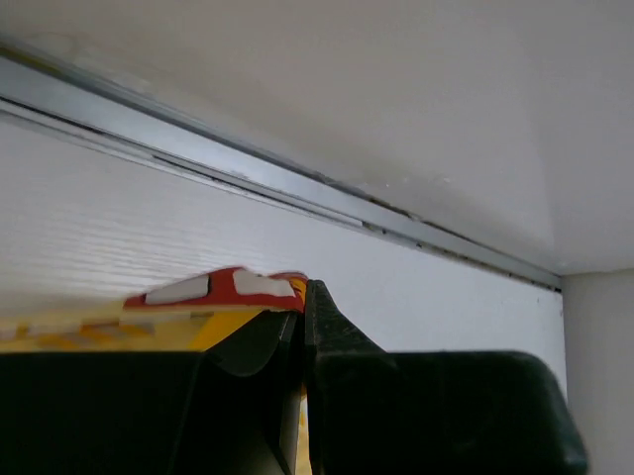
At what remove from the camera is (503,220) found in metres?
0.422

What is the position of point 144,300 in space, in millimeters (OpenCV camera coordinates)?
(-69, 23, 152)

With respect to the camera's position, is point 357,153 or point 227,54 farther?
point 357,153

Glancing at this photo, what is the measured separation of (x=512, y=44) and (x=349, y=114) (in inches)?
3.81

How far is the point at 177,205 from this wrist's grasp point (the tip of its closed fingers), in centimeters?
11.7

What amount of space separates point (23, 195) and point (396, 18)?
187 millimetres

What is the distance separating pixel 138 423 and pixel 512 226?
1.554 ft

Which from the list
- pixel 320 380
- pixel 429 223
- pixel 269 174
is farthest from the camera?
pixel 429 223

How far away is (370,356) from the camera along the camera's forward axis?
0.034m

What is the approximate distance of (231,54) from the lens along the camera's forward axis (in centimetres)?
19.5

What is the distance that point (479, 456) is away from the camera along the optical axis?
29 mm

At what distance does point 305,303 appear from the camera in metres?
0.114

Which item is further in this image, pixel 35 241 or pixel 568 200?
pixel 568 200

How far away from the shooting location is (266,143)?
27.9 centimetres

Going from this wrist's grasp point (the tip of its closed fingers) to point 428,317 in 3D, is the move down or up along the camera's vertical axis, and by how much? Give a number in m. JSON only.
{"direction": "down", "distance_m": 0.058}

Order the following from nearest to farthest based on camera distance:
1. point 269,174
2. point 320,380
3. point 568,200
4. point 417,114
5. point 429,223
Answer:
point 320,380, point 417,114, point 269,174, point 568,200, point 429,223

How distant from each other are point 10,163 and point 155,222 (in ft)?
0.226

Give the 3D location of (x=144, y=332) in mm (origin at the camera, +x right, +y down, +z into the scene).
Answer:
(-70, 35, 153)

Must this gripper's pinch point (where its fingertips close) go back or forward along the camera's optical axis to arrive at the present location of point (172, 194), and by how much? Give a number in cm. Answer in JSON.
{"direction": "forward", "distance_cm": 7.7}

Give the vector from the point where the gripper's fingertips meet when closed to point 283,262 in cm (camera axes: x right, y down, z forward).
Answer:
(-2.0, -0.3, 12.4)

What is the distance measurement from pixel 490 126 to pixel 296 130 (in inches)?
4.95

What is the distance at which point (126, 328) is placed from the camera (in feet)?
0.529

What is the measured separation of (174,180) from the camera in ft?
0.750

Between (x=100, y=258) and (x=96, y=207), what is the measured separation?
2.7 cm

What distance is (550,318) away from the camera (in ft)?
2.026

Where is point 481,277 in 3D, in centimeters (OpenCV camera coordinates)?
(19.9, 4.2, 47.4)
